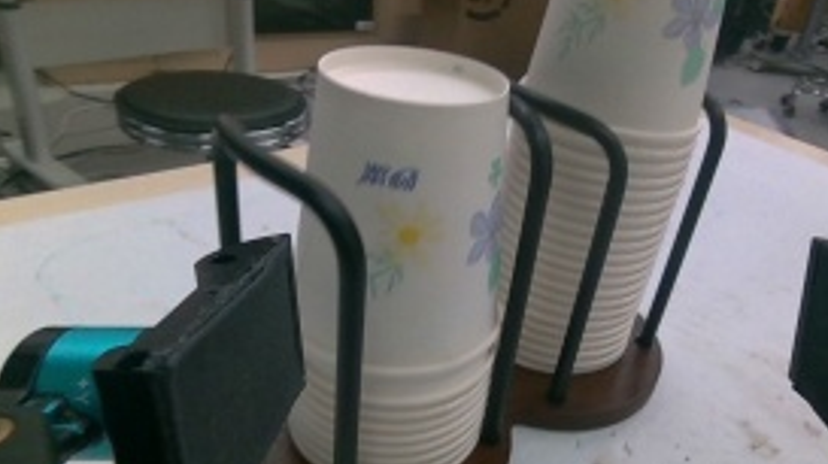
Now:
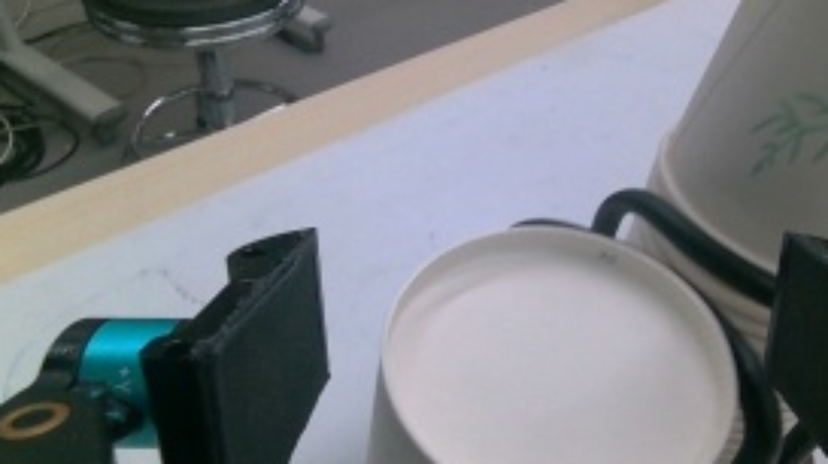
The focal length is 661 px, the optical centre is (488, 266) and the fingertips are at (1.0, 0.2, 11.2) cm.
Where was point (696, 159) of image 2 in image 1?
[538, 63]
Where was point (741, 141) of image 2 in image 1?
[554, 40]
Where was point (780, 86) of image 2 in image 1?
[569, 2]
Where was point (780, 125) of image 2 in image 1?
[571, 25]
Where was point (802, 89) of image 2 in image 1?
[578, 0]
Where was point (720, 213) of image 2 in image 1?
[548, 90]
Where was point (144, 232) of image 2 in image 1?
[158, 200]
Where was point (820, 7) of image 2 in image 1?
out of view
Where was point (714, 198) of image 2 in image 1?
[546, 82]
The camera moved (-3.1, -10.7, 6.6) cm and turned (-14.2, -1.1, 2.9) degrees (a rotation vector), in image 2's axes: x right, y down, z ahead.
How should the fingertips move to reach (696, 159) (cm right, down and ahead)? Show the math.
Same point in image 1: (538, 63)
Lens distortion: small
Corrected for the turn = (538, 63) rotated by (14.2, 1.1, -2.9) degrees = (541, -139)
Disparity in y = -139 - 159 = -298 px
Pixels from centre = -139 - 266 = -405 px
Depth = (focal length · move down - pixels from centre · move ahead) / disparity = (661 · (-10.7) - (-405) · 6.6) / (-298) = (-7072.7 - (-2673)) / (-298) = -4399.7 / (-298) = 14.8 cm
Right of the camera = (x - centre x) · depth / focal length = (696 - 488) · 14.8 / 661 = 4.7 cm
Down from the camera = (y - centre y) · depth / focal length = (159 - 266) · 14.8 / 661 = -2.4 cm
Offset = (right, down, depth) - fingertips = (4.7, -2.4, 14.8) - (1.0, 0.2, 11.2) = (3.7, -2.6, 3.6) cm
Would the fingertips close on that exact spot? no
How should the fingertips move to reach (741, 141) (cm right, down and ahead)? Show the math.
Same point in image 1: (554, 40)
Lens distortion: small
Corrected for the turn = (554, 40) rotated by (14.2, 1.1, -2.9) degrees = (559, -169)
Disparity in y = -169 - 141 = -310 px
Pixels from centre = -169 - 266 = -435 px
Depth = (focal length · move down - pixels from centre · move ahead) / disparity = (661 · (-10.7) - (-435) · 6.6) / (-310) = (-7072.7 - (-2871)) / (-310) = -4201.7 / (-310) = 13.6 cm
Right of the camera = (x - centre x) · depth / focal length = (741 - 488) · 13.6 / 661 = 5.2 cm
Down from the camera = (y - centre y) · depth / focal length = (141 - 266) · 13.6 / 661 = -2.6 cm
Offset = (right, down, depth) - fingertips = (5.2, -2.6, 13.6) - (1.0, 0.2, 11.2) = (4.2, -2.8, 2.4) cm
Would the fingertips close on that exact spot? no
